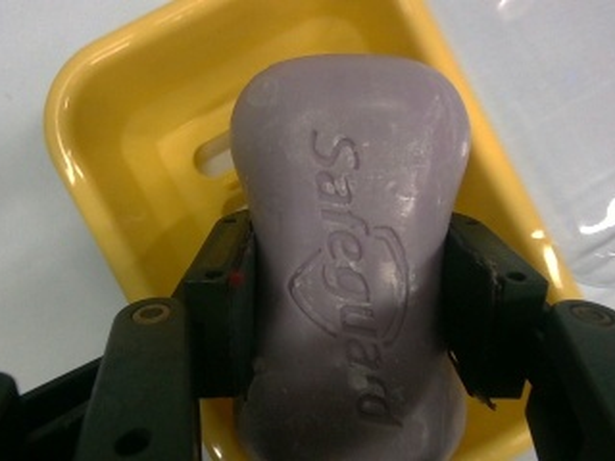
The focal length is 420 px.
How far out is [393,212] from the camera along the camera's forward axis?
7.1 centimetres

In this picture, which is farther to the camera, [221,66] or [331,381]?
[221,66]

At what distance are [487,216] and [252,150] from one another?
6.2 centimetres

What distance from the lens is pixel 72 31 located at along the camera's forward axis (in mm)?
131

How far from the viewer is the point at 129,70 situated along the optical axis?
10.1cm

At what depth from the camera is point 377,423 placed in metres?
0.072

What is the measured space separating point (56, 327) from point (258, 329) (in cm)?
8.6

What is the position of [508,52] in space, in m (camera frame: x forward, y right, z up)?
(0.133, 0.064, 0.057)

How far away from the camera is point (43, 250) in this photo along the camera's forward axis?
0.429ft

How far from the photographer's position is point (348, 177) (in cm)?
7.0

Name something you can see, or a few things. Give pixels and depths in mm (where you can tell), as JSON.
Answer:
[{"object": "clear ribbed plastic lid", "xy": [602, 116]}, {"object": "glossy yellow plastic tray", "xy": [106, 123], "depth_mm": 105}, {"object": "waisted lilac soap bar", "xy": [346, 250], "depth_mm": 71}]

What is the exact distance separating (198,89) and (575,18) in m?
0.121

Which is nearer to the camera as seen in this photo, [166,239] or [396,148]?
[396,148]

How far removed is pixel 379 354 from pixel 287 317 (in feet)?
0.056

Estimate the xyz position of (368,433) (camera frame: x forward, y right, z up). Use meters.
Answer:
(0.073, 0.011, -0.035)

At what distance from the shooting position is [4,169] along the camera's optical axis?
5.14 inches

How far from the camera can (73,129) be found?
0.312ft
